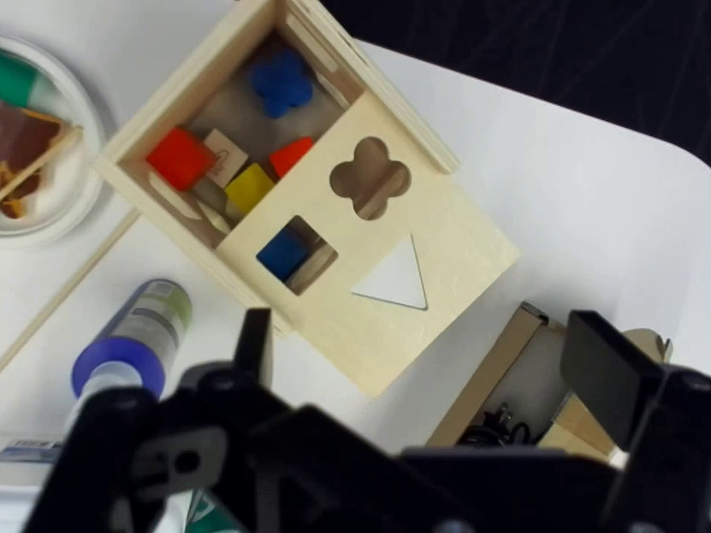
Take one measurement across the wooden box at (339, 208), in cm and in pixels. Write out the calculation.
Physical span ≈ 21.1 cm
Endpoints: (182, 64), (457, 316)
Span in the image = √((457 - 182)² + (316 - 64)²) = 373 px
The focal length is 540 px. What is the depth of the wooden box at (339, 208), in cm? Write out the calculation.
Depth = focal length × physical span / span in the image = 540 × 21.1 / 373 = 30.5 cm
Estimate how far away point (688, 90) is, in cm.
124.9
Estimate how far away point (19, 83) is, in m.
0.354
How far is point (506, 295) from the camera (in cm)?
46.8
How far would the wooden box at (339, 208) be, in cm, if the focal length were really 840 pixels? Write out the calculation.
Depth = focal length × physical span / span in the image = 840 × 21.1 / 373 = 47.5 cm
